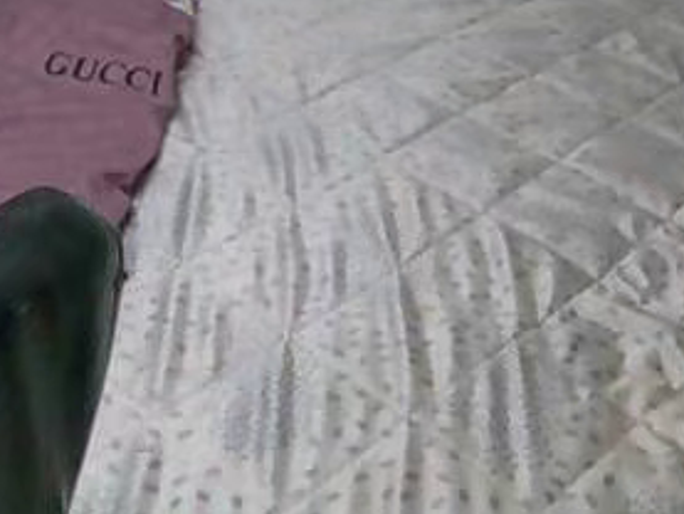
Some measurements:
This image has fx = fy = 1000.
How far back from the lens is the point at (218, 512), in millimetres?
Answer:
Roughly 519 mm
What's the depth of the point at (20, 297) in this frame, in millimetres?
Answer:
Roughly 75 mm
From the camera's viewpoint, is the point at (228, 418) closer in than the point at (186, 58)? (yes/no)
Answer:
Yes
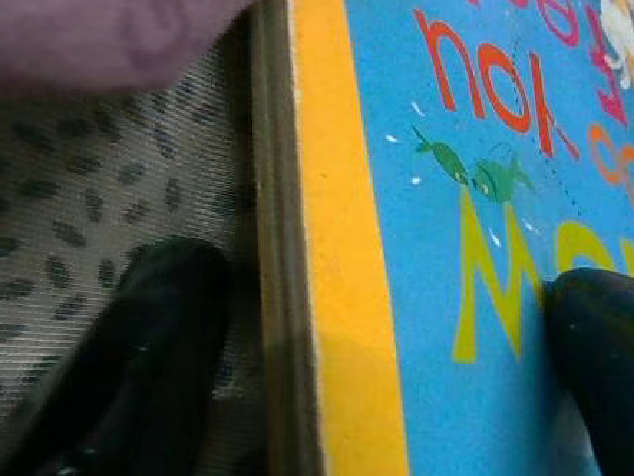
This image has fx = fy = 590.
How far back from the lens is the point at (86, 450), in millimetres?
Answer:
Roughly 62 mm
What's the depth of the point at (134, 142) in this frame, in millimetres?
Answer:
Roughly 93 mm
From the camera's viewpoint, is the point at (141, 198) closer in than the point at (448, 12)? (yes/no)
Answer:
Yes
